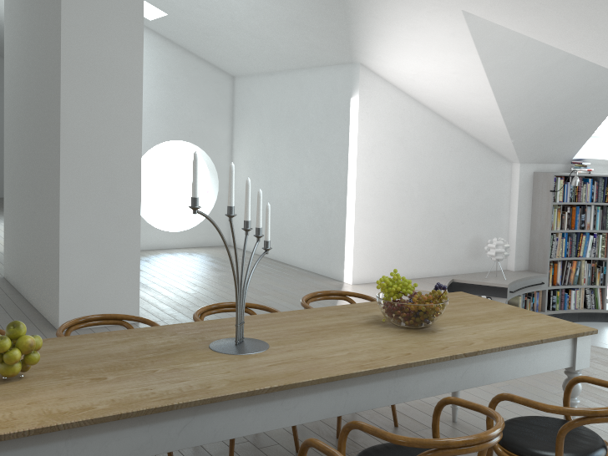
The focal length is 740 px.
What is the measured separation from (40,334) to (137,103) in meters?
2.13

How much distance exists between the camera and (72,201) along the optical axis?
638 cm

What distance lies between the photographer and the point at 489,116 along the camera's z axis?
28.1 ft

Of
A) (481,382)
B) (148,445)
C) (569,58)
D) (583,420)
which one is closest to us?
(148,445)

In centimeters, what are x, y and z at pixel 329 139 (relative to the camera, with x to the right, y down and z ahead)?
(32, -109, 912)

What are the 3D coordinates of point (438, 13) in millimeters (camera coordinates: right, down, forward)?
(1200, -1906, 6474)

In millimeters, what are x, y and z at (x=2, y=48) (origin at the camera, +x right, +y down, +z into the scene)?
(-6785, -4062, 16759)

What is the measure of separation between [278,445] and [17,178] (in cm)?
495

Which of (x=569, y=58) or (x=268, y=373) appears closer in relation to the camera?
(x=268, y=373)

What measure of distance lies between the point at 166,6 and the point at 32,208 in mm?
3399

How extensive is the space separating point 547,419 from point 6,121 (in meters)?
7.01

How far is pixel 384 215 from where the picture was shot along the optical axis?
896 cm

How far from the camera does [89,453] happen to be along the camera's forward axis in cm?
251

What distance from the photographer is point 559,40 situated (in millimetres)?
6075

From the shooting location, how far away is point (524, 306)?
9772mm

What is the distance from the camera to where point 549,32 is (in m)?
6.00

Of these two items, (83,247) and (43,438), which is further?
(83,247)

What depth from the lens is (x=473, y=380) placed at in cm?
340

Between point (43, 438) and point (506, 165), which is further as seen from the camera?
point (506, 165)

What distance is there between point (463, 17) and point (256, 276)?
4.24 metres

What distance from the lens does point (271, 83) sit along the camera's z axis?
1033 centimetres

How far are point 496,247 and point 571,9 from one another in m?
4.30

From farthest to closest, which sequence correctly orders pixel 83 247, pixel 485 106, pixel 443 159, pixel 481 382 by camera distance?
pixel 443 159 → pixel 485 106 → pixel 83 247 → pixel 481 382
